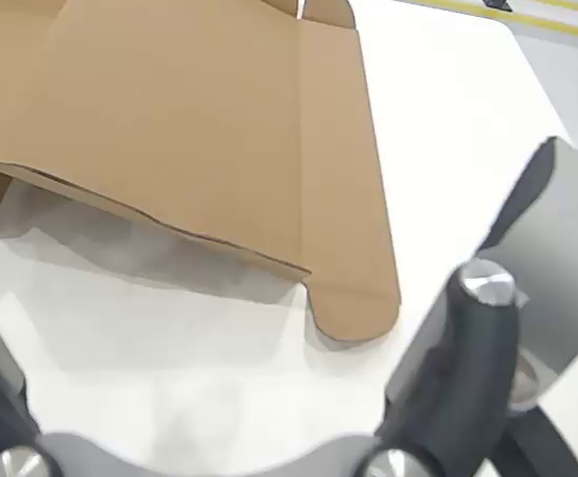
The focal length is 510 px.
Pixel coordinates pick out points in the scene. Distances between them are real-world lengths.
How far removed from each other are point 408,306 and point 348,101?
0.191 metres

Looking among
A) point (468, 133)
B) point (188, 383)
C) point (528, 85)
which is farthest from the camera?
point (528, 85)

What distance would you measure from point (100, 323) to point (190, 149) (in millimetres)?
118

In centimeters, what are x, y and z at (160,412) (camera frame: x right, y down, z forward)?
(-6.6, 8.9, 27.2)

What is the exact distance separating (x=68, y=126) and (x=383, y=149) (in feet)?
0.836

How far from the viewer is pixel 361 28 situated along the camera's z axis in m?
0.529

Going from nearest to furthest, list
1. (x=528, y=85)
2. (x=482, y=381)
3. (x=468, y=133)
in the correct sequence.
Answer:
(x=482, y=381), (x=468, y=133), (x=528, y=85)

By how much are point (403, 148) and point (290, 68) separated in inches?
4.73

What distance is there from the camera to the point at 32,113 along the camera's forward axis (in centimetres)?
27.1

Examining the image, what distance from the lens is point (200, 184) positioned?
0.308 meters

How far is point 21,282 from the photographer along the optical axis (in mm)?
285

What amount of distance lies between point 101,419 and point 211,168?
155mm

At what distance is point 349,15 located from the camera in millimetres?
513

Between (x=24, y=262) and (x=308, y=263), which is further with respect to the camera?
(x=308, y=263)

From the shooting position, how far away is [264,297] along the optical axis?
12.79 inches

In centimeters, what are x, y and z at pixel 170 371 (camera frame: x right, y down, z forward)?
(-6.4, 7.2, 28.5)

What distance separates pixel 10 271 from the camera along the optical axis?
28.6cm

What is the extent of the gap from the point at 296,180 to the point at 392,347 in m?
0.125

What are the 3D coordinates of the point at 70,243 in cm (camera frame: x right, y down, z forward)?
(-13.5, 0.4, 30.7)

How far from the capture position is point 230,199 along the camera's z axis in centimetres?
31.7

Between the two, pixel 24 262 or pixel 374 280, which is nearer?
pixel 24 262

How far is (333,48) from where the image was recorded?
0.487m
